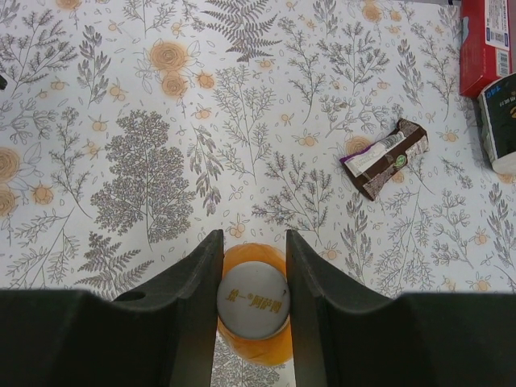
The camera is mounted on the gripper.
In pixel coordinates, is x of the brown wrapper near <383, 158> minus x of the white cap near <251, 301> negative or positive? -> positive
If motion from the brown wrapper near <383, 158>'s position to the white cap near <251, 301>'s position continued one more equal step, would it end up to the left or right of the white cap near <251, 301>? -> left
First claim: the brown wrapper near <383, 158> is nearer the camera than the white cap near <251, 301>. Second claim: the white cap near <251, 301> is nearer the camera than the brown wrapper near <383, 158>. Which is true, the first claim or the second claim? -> the second claim
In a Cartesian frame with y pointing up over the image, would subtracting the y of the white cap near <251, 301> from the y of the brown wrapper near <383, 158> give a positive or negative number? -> positive
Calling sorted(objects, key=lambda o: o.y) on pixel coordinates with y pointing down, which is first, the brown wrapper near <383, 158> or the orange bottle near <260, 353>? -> the brown wrapper
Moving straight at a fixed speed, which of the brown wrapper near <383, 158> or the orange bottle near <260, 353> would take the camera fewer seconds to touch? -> the orange bottle
